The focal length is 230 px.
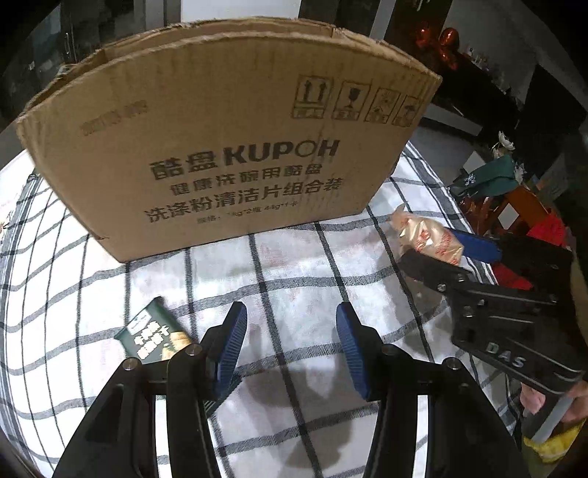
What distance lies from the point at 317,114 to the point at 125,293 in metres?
0.186

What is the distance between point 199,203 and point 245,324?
77 mm

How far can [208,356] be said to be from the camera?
7.6 cm

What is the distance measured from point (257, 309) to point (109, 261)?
14.1 cm

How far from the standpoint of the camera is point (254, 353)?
0.470 ft

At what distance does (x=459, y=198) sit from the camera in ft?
1.193

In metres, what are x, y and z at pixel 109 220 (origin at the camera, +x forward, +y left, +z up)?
(0.106, 0.113, 0.019)

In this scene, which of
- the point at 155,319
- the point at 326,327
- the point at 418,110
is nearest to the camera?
the point at 418,110

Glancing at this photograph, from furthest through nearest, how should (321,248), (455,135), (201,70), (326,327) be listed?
(455,135) > (321,248) > (326,327) > (201,70)

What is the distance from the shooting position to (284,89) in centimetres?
7.9

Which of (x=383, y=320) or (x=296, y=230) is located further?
(x=296, y=230)

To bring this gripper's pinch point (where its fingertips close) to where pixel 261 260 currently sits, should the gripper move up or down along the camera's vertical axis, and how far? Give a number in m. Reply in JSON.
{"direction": "up", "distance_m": 0.026}

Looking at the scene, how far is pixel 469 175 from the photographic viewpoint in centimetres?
36.0

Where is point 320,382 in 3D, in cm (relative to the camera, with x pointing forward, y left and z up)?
(13.9, -2.1, -9.3)

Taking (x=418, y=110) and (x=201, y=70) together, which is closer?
(x=201, y=70)

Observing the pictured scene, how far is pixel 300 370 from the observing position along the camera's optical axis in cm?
14.1

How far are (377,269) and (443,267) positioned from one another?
8.1cm

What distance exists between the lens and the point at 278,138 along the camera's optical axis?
0.104m

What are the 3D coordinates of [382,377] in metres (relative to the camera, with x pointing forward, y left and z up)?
(0.068, -0.033, -0.046)

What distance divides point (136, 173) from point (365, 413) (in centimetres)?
21.1

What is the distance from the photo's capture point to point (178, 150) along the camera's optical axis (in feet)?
0.291

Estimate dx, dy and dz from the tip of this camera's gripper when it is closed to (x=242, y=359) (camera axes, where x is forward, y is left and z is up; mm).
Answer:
(9, 33, -40)

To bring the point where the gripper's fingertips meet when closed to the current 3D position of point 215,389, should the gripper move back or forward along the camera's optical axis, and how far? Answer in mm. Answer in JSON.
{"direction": "back", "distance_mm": 64}

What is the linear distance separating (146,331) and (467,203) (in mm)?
534

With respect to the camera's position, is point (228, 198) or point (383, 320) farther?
point (383, 320)

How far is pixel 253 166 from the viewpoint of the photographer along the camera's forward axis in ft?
0.382

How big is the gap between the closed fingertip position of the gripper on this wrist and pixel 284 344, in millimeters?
37
